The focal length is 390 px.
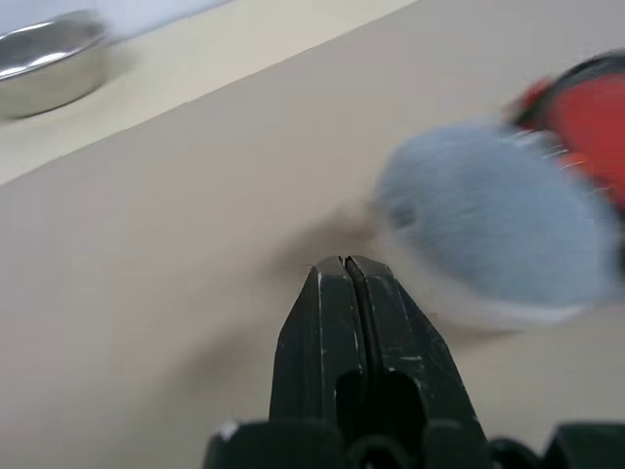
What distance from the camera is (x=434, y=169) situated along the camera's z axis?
0.121 meters

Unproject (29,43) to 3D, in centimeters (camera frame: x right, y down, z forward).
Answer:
(-29.4, -20.2, 39.5)

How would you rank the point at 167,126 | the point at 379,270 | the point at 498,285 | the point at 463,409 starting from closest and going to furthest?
the point at 463,409 < the point at 379,270 < the point at 498,285 < the point at 167,126

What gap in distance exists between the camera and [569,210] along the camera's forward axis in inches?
4.60

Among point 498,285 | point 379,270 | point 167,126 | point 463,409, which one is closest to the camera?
point 463,409

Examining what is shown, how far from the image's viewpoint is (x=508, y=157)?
0.119m

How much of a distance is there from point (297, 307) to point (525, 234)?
76mm

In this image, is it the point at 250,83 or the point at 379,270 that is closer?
the point at 379,270

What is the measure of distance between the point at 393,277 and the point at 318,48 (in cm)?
31.7

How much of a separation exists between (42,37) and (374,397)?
50.6 cm

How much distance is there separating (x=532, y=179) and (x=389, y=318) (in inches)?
3.12

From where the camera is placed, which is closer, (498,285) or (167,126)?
(498,285)

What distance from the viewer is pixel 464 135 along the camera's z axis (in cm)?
12.6

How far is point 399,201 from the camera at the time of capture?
123 mm

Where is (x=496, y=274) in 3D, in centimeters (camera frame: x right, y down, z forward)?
(5.4, 1.1, 11.3)

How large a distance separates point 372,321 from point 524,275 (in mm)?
67

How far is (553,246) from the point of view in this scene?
11.2 centimetres

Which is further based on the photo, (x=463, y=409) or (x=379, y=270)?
(x=379, y=270)

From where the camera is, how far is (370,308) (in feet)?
0.234

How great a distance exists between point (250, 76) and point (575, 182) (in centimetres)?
27.3

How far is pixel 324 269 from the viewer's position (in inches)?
3.20

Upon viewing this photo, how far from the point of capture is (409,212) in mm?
122

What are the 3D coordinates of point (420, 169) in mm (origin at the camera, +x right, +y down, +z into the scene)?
(35, -22, 123)
